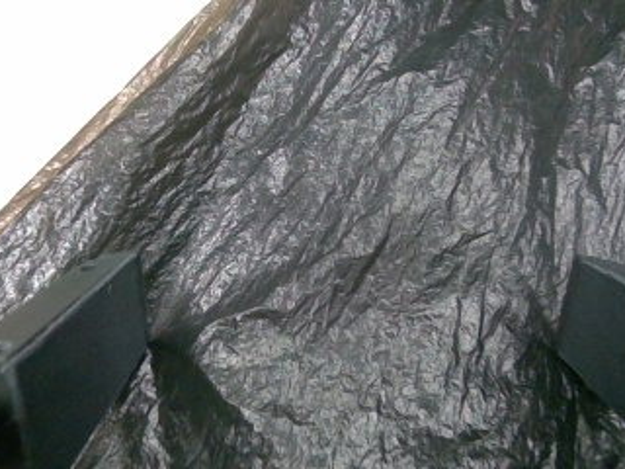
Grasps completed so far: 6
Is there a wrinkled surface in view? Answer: Yes, a wrinkled surface fills most of the view.
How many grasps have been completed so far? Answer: 6 grasps
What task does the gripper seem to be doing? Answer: It seems to be handling or reaching for the thin black plastic, though the exact task isn't clear.
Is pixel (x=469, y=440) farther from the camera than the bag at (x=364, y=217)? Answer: No
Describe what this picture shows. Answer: Crinkled, shiny black plastic sheeting fills most of the view, with a dark gripper jaw on each side and a bright white area at the top left.
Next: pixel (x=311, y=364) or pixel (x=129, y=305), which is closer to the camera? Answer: Pixel (x=129, y=305)
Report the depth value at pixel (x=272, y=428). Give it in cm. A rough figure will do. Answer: About 10 cm
